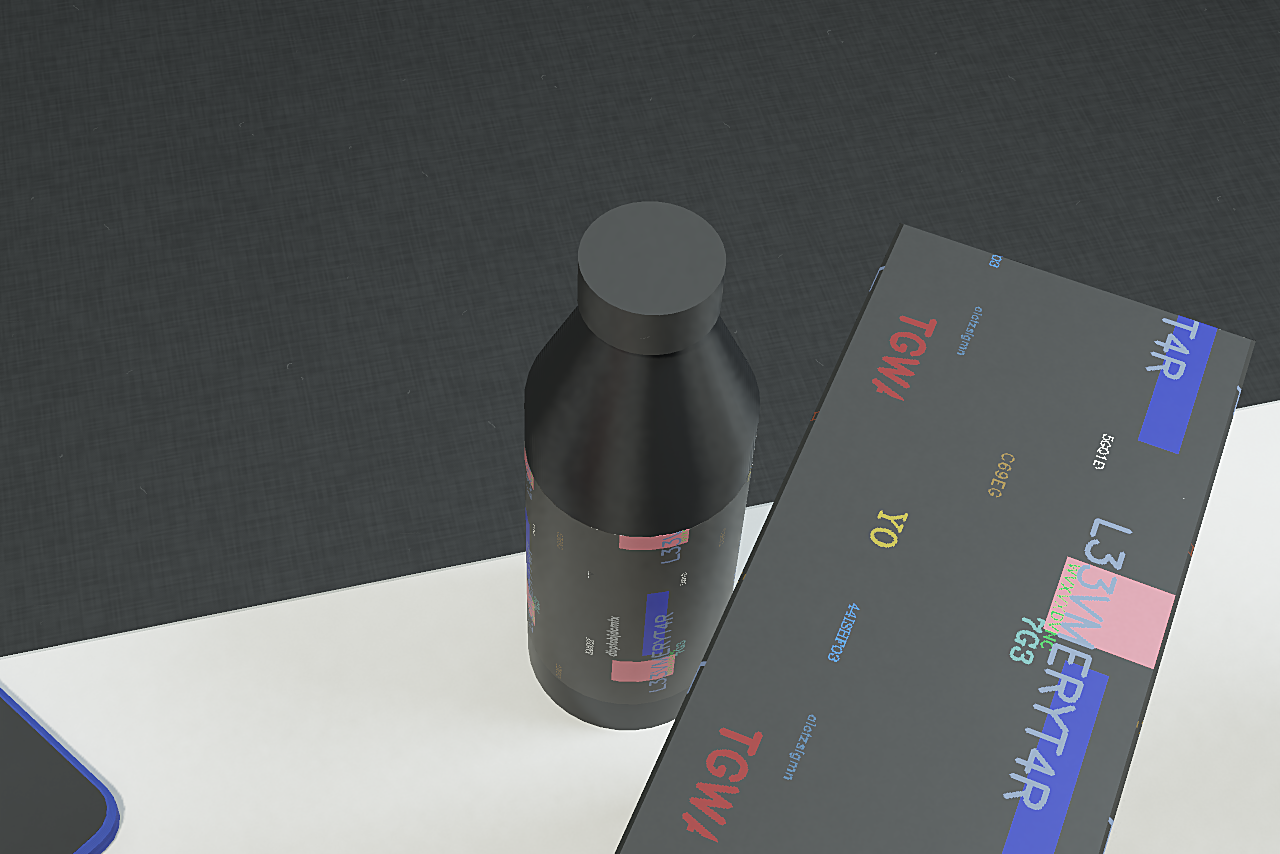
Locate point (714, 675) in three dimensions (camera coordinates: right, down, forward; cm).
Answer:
(1.1, 3.6, 28.0)

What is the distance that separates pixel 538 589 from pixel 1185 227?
3.672 ft

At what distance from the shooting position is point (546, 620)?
1.587ft

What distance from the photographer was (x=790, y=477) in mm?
301

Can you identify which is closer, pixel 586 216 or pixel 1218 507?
pixel 1218 507

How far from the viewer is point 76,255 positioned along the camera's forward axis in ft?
4.693

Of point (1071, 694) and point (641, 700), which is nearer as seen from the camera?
point (1071, 694)

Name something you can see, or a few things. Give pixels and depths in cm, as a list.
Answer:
- bottle [636, 470]: 41.6 cm

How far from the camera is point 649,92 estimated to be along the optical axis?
60.98 inches

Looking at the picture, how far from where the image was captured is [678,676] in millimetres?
493

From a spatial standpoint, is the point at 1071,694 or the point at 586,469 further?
the point at 586,469

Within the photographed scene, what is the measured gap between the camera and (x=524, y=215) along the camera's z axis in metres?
1.470

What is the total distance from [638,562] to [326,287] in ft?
3.332

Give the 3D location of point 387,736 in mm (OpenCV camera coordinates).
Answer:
(-65, 80, 507)

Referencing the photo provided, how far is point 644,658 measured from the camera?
1.571 feet

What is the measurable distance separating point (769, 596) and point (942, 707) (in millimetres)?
30

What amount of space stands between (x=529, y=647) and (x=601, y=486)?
10.9 centimetres

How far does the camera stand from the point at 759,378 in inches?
54.73
